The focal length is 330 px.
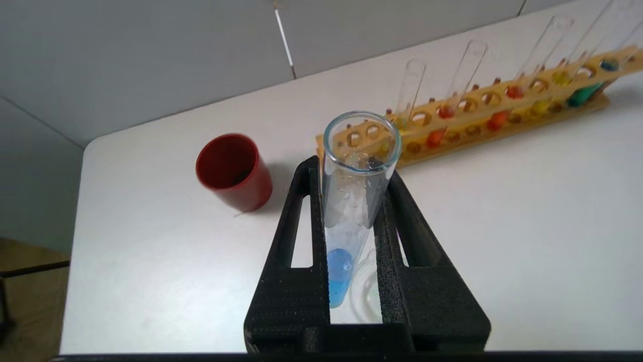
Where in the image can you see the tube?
[347,221]

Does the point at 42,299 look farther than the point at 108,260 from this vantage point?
Yes

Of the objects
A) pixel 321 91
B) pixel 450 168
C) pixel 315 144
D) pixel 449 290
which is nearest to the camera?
pixel 449 290

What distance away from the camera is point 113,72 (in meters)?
0.47

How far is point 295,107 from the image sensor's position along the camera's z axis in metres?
0.55

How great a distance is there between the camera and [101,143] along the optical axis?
1.886 ft

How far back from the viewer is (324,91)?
553mm

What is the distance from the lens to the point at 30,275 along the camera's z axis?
134.1 cm

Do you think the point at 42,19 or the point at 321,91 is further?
the point at 321,91

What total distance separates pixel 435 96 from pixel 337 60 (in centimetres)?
17.4

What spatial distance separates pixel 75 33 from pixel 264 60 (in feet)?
0.82

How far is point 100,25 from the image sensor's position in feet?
1.34

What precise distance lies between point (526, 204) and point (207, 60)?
494mm

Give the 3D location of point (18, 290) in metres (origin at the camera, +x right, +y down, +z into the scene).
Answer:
(-1.232, 0.461, 1.320)

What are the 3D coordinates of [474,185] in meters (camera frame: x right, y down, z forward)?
(0.213, 0.009, 0.440)

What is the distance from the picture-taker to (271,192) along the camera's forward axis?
47.5 centimetres

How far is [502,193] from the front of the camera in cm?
42.9

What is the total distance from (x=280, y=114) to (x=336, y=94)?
0.330 feet
